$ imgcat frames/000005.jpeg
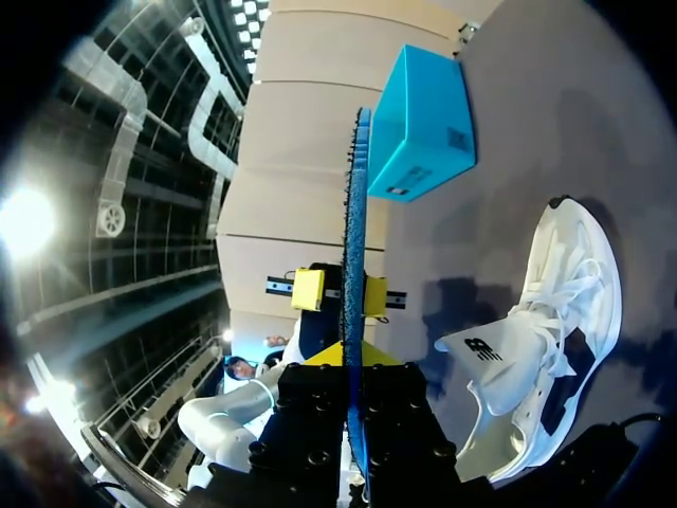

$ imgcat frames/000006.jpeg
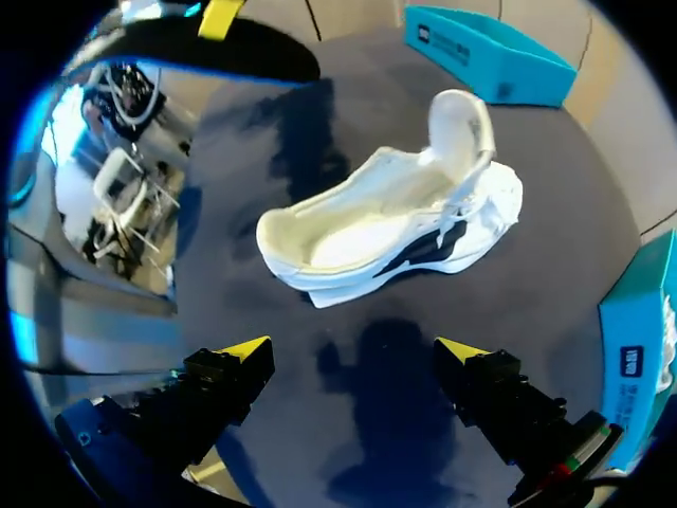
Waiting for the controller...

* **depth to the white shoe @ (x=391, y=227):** 23.6 centimeters
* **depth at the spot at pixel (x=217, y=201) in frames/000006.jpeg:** 31.9 centimeters
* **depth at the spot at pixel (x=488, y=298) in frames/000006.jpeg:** 21.9 centimeters
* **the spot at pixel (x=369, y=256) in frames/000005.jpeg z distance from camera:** 173.3 centimeters
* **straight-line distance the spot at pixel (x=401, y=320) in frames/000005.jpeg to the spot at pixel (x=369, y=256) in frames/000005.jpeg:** 110.4 centimeters
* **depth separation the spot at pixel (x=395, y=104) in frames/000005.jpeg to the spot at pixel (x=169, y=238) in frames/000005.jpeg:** 346.2 centimeters
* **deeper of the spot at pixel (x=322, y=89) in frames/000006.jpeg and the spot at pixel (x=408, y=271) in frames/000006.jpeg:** the spot at pixel (x=322, y=89) in frames/000006.jpeg
